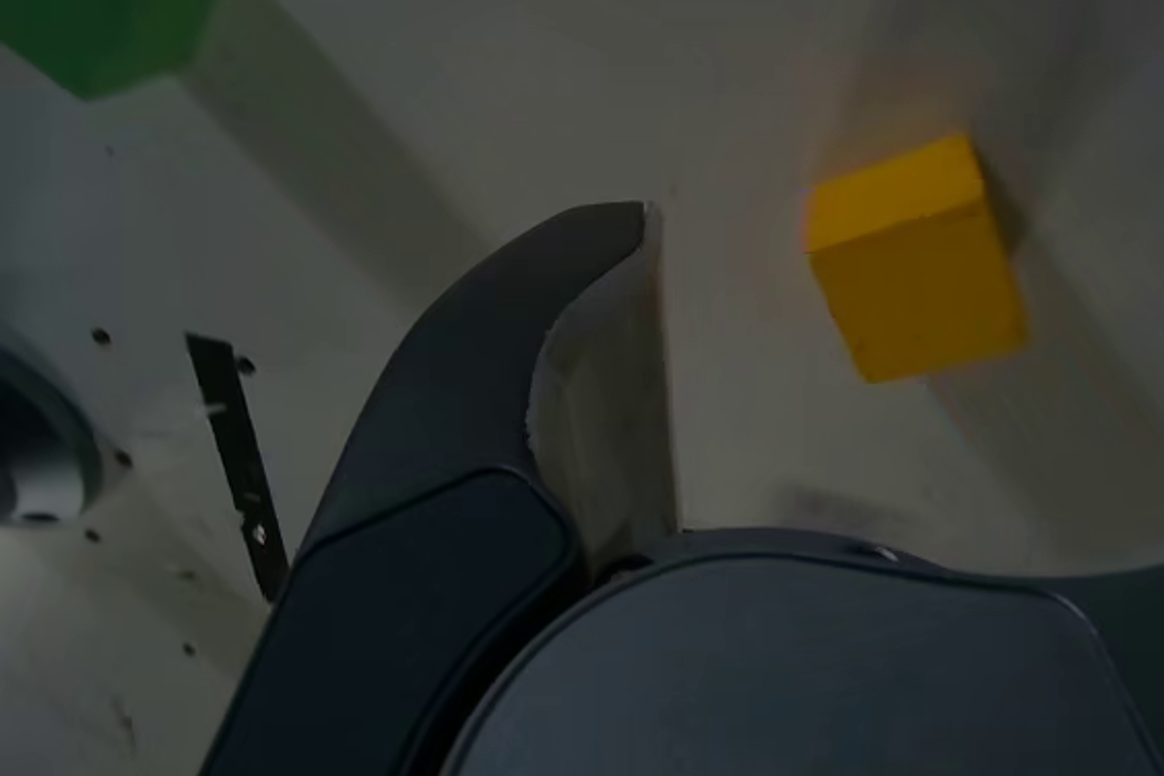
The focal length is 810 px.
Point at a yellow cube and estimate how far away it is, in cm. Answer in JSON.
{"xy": [913, 256], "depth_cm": 17.7}
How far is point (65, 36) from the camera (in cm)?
19.9
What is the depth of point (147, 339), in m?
0.308
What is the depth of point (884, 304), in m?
0.184
